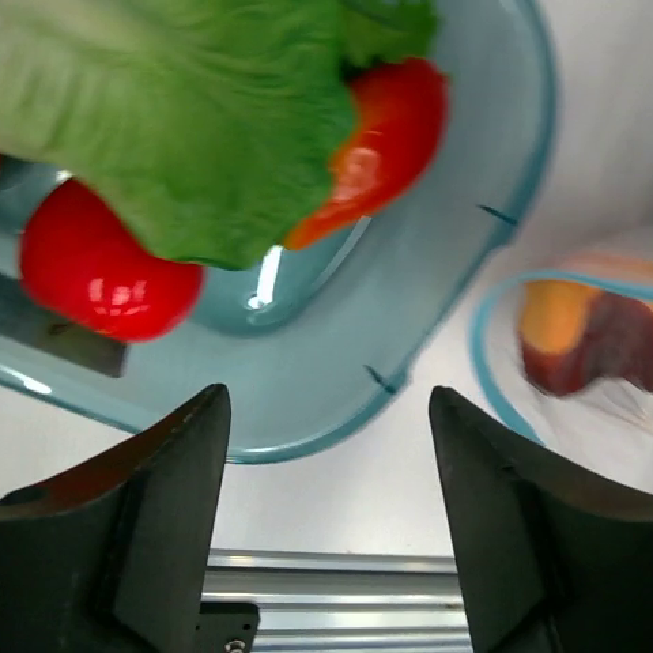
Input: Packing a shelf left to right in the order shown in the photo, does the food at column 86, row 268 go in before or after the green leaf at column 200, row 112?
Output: before
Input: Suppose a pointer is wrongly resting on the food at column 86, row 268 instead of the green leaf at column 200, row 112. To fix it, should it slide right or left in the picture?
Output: right
